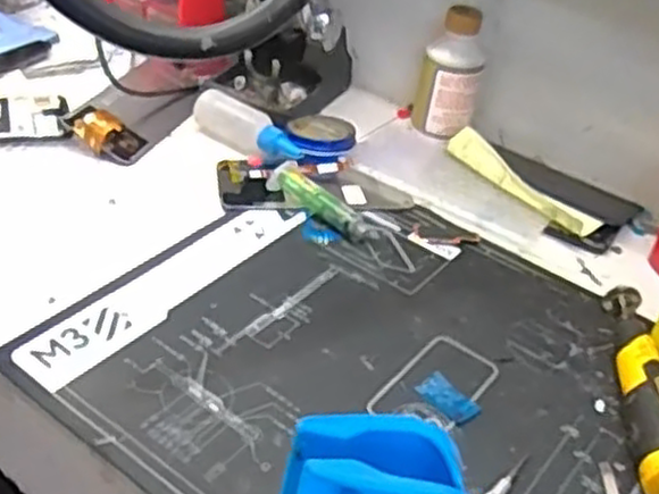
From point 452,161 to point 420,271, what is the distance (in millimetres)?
146

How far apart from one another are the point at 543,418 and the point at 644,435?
0.186 feet

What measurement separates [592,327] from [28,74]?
1.771 feet

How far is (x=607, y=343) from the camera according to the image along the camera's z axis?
56.1 centimetres

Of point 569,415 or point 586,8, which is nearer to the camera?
point 569,415

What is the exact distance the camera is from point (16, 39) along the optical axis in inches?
30.96

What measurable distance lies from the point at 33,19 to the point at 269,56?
286 millimetres

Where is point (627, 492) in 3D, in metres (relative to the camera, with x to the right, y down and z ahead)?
(0.164, 0.136, 0.464)

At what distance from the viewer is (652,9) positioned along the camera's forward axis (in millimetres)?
636

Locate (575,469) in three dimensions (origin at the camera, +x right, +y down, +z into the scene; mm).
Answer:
(139, 126, 475)

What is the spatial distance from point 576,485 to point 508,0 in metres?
0.41

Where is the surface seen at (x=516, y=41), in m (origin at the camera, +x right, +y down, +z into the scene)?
(0.159, -0.175, 0.711)

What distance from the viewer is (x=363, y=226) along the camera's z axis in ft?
2.06

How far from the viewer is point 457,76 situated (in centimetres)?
70.4

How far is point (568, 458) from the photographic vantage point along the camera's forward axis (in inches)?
18.94

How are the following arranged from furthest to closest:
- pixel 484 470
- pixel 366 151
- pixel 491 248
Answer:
1. pixel 366 151
2. pixel 491 248
3. pixel 484 470

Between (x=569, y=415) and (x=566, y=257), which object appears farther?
(x=566, y=257)

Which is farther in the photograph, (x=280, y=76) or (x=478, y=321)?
(x=280, y=76)

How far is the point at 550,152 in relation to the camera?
2.403ft

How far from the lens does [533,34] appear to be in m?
0.70

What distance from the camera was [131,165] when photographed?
0.67 meters

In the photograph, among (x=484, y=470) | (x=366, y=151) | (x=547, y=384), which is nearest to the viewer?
(x=484, y=470)
